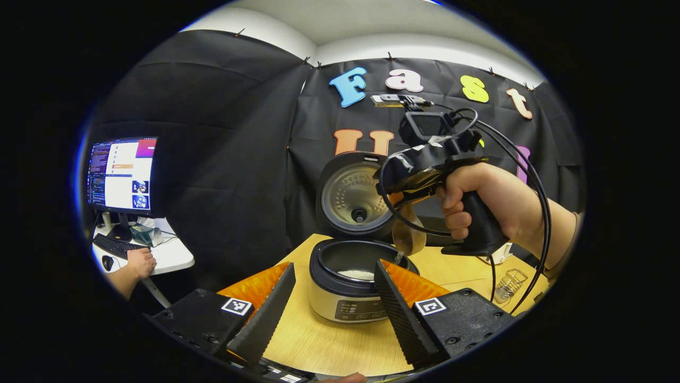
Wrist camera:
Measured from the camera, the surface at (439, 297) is 0.064 m away.
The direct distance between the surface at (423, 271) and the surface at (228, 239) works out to 0.887 m.
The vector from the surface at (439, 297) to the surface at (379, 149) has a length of 0.795 m.
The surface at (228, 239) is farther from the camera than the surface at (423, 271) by 0.225 m.
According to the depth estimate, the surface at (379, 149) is 0.782 m from the camera.
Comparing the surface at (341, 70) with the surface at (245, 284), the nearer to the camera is the surface at (245, 284).
